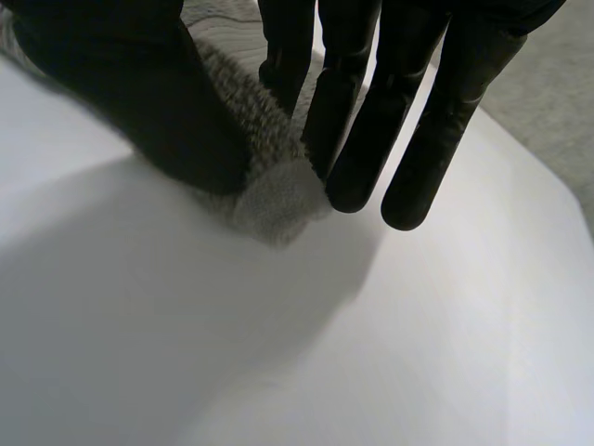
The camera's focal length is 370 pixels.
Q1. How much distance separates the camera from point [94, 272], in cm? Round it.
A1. 14 cm

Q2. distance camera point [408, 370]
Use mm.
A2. 201 mm

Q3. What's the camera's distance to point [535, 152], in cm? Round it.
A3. 56 cm

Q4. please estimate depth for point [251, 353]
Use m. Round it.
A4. 0.16 m

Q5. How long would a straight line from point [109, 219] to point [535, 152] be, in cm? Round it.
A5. 61 cm

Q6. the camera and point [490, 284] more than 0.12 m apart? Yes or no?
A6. Yes

